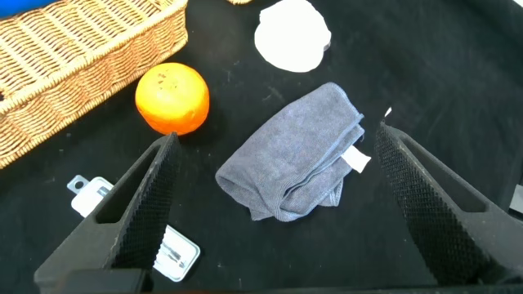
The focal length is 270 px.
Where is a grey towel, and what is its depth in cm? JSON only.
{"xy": [280, 175], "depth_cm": 26.3}
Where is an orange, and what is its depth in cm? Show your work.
Position in the image: (172, 90)
Edge pixels: (136, 98), (208, 98)
Apparent size = 208 − 136 = 72 px
True size ≈ 6.7 cm
Distance = focal length × true size ÷ apparent size = 270 × 6.7 ÷ 72 = 25.1 cm
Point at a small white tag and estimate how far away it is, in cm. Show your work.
Position in the image: (353, 156)
Edge pixels: (344, 151), (365, 165)
Apparent size = √((365 − 344)² + (165 − 151)²) = 25 px
True size ≈ 2.8 cm
Distance = focal length × true size ÷ apparent size = 270 × 2.8 ÷ 25 = 30.2 cm
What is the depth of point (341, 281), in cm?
27.0
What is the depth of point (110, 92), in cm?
29.2
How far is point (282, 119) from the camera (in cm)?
30.9
